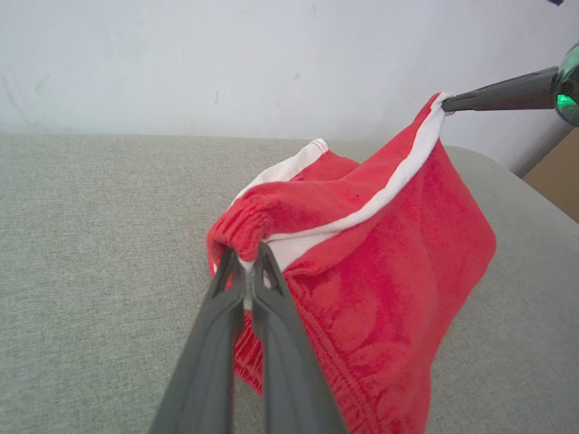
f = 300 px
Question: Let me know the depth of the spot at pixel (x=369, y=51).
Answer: Estimated at 51.3 cm.

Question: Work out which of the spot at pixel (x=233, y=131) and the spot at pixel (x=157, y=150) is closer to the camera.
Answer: The spot at pixel (x=157, y=150) is closer.

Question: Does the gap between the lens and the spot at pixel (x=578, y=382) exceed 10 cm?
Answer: yes

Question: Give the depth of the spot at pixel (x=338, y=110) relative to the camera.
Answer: The spot at pixel (x=338, y=110) sits about 57.0 cm away.

